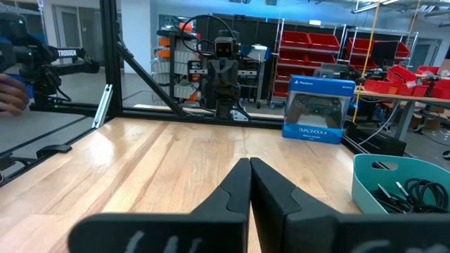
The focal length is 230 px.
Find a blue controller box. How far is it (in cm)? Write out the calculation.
Position in the image: (319, 95)
Edges: (314, 141), (322, 78)
Size in the image = sqrt((322 - 314)**2 + (141 - 78)**2) = 64 px
Actual size ~ 18.0 cm
Depth = focal length * actual size / size in the image = 230 * 18.0 / 64 = 64.7 cm
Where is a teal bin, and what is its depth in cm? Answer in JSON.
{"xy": [413, 168], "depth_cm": 40.3}
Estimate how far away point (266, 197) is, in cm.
7.4
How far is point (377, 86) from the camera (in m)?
2.291
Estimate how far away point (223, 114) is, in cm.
75.0
